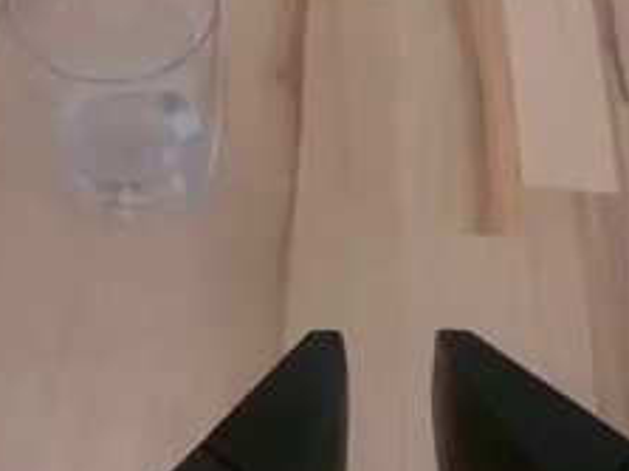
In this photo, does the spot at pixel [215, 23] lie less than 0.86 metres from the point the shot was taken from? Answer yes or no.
yes
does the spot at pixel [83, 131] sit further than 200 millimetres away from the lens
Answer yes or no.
yes
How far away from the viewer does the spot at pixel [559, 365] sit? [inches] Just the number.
13.2
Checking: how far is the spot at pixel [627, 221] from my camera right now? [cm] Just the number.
37.3
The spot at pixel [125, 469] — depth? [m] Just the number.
0.303
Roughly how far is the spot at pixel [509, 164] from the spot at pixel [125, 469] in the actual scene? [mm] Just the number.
195
